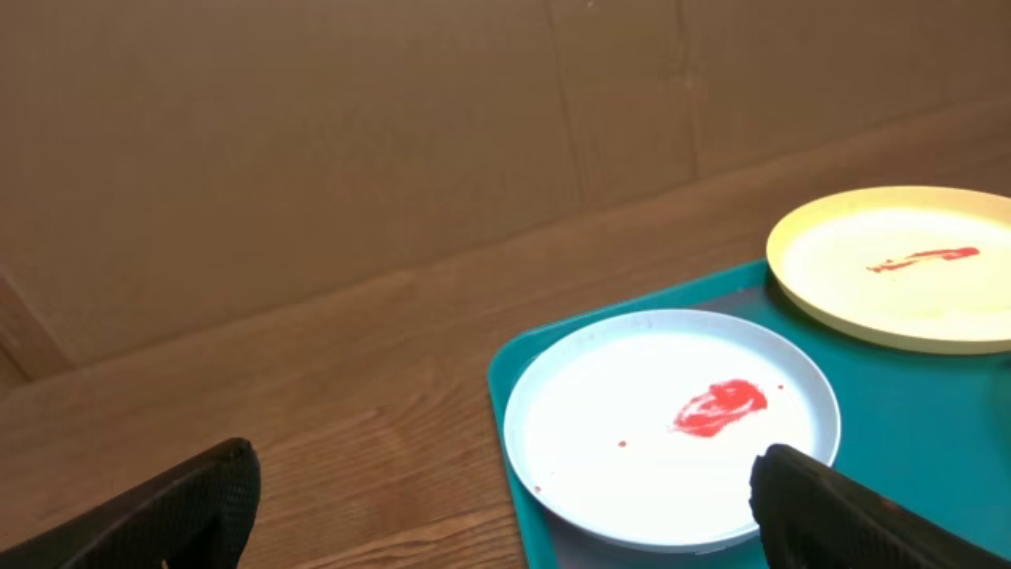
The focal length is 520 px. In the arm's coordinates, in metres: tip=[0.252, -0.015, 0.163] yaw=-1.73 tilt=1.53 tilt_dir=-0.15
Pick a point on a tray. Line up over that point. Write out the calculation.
Tray: at (924, 403)
Spot straight below the gripper: below the picture
Gap right in the picture ≈ 0.196 m
Gap up in the picture ≈ 0.148 m
Picture right, in the arm's axes = (cos(yaw), sin(yaw)) = (cos(-1.73), sin(-1.73)) = (-0.159, -0.987)
Picture up, in the arm's axes = (-sin(yaw), cos(yaw)) = (0.987, -0.159)
Move = gap right × picture right + gap up × picture up = 0.196 × (-0.159, -0.987) + 0.148 × (0.987, -0.159) = (0.115, -0.217) m
Goal = tip + move = (0.252, -0.015) + (0.115, -0.217) = (0.367, -0.232) m
Distance to move = √(0.115² + (-0.217)²) = 0.246 m
Lined up already (within 0.02 m)? 0.246 ≥ 0.02, so no
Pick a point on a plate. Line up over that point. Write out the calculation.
Plate: at (661, 395)
Spot straight below the gripper: below the picture
Gap right in the picture ≈ 0.061 m
Gap up in the picture ≈ 0.186 m
Picture right, in the arm's axes = (cos(yaw), sin(yaw)) = (cos(-1.73), sin(-1.73)) = (-0.159, -0.987)
Picture up, in the arm's axes = (-sin(yaw), cos(yaw)) = (0.987, -0.159)
Move = gap right × picture right + gap up × picture up = 0.061 × (-0.159, -0.987) + 0.186 × (0.987, -0.159) = (0.174, -0.090) m
Goal = tip + move = (0.252, -0.015) + (0.174, -0.090) = (0.426, -0.105) m
Distance to move = √(0.174² + (-0.090)²) = 0.196 m
Lined up already (within 0.02 m)? 0.196 ≥ 0.02, so no
